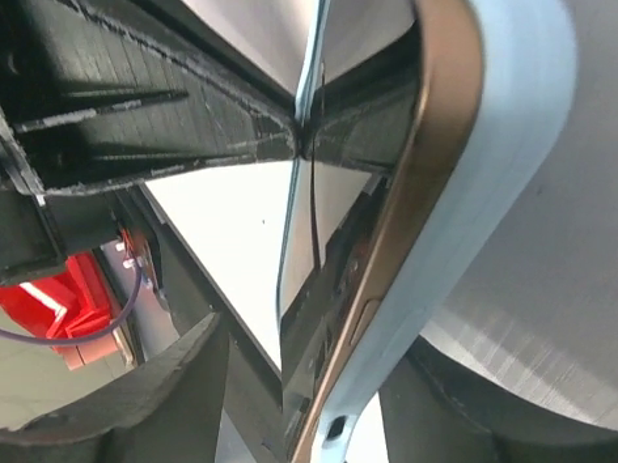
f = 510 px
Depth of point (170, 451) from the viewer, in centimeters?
8.4

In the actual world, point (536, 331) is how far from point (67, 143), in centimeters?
14.3

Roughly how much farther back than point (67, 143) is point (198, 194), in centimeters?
14.3

